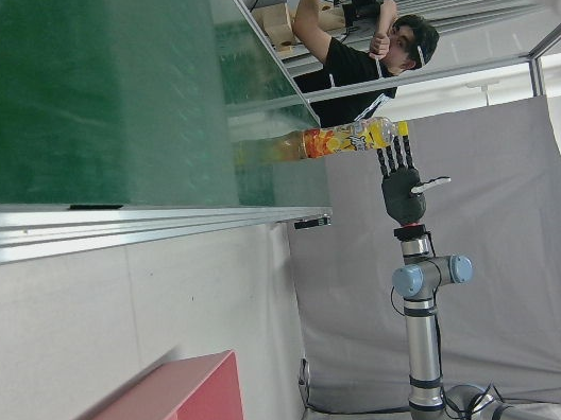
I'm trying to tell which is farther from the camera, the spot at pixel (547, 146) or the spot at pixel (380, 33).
My answer is the spot at pixel (380, 33).
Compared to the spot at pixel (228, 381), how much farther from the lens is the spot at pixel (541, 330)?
Approximately 0.92 metres.
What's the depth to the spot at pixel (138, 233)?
Around 0.27 metres.
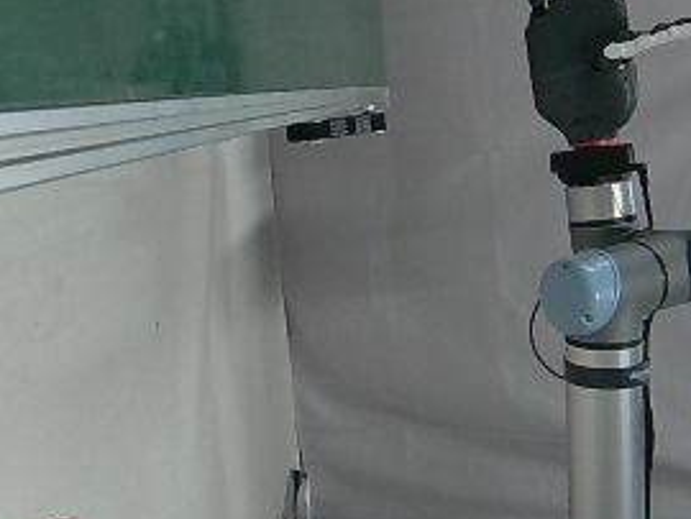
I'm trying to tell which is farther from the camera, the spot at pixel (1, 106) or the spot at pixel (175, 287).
My answer is the spot at pixel (175, 287).
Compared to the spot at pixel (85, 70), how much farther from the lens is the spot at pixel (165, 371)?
Approximately 0.74 metres.
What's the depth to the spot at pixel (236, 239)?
Around 1.39 metres.
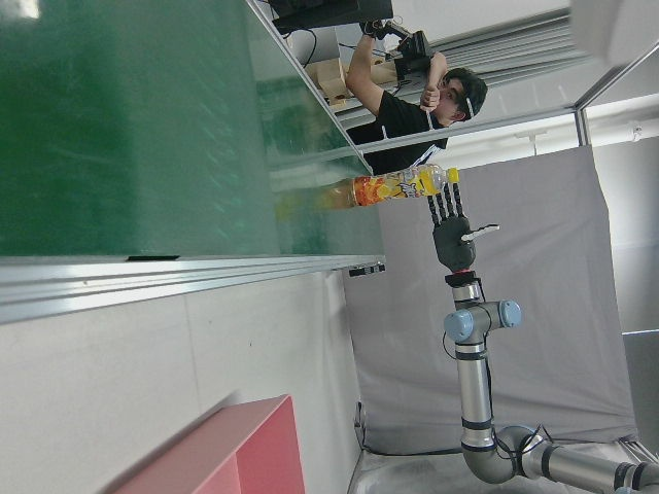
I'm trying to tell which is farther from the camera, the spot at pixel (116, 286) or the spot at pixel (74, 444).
My answer is the spot at pixel (74, 444).
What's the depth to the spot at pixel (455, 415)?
Around 1.70 metres.
